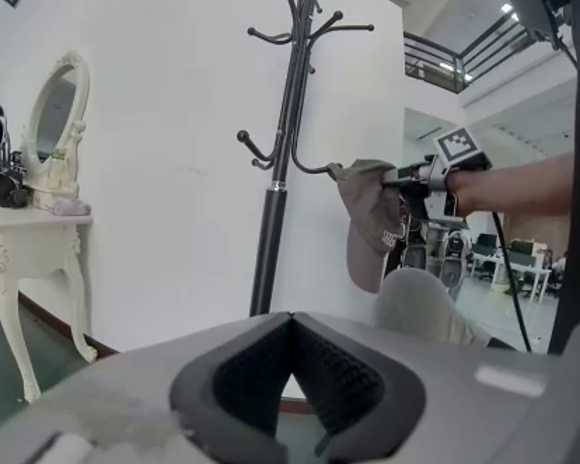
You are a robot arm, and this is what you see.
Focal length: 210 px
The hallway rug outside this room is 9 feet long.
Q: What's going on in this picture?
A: A gripper device at a person's arm is holding a cap by a hook of a black coat stand, with a white dressing table to the left and an office area in the background.
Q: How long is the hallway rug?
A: 9 feet long.
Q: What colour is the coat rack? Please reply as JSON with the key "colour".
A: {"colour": "black"}
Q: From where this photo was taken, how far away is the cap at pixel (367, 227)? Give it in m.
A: Maybe 0.398m.
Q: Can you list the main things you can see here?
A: I can see a coat stand, a cap, a dressing table with an oval mirror, a person's arm, a handheld gripper, a railing, and some desks and chairs.
